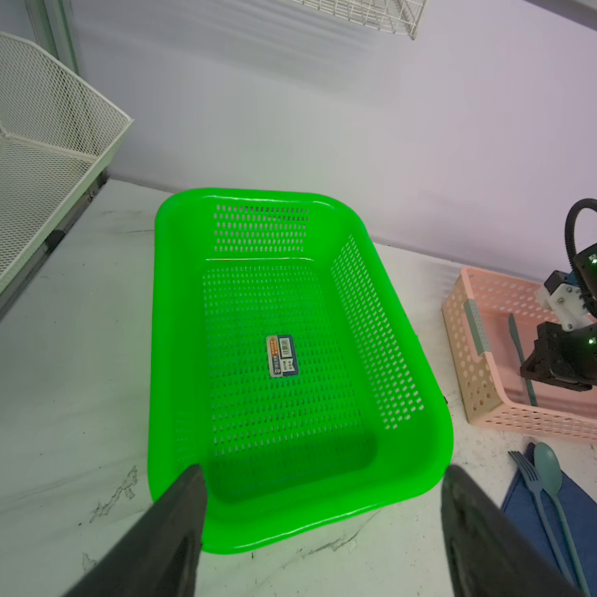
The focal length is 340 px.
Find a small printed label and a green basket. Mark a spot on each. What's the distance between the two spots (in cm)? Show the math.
Small printed label: pixel (281, 351), depth ≈ 42.8 cm
Green basket: pixel (314, 446), depth ≈ 36.9 cm
Gap across the image ≈ 9.9 cm
Depth gap = 42.8 - 36.9 = 5.9 cm
Straight-line distance = sqrt(gap across the image^2 + depth gap^2) = sqrt(9.9^2 + 5.9^2) = 11.5 cm
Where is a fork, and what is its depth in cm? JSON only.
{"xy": [530, 475], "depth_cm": 40.9}
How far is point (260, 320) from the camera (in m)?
0.448
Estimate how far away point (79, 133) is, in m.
0.344
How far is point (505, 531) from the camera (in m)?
0.068
